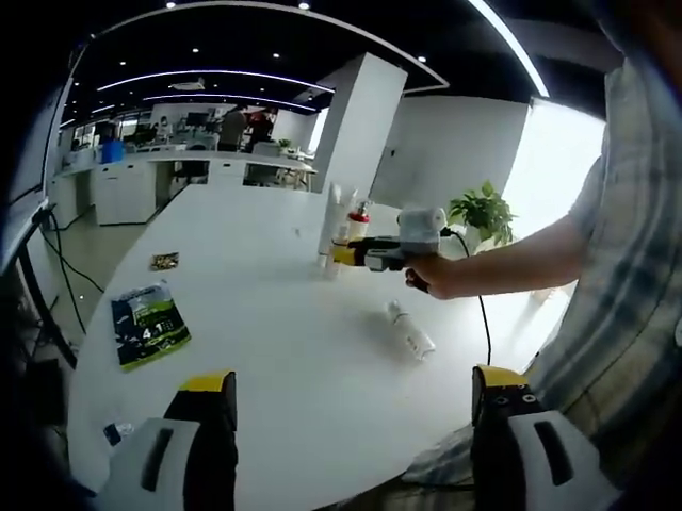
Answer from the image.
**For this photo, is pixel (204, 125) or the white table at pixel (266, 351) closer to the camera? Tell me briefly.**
The white table at pixel (266, 351) is closer.

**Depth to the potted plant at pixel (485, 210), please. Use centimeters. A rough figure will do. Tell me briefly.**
93 cm from the camera.

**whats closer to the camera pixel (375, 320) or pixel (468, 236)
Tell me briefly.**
Pixel (375, 320) sits closer.

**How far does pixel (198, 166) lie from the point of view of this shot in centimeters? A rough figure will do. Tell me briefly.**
Approximately 230 cm.

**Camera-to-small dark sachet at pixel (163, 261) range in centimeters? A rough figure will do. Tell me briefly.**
Estimated at 33 cm.

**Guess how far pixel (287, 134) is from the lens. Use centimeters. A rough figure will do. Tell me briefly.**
I'd estimate 521 cm.

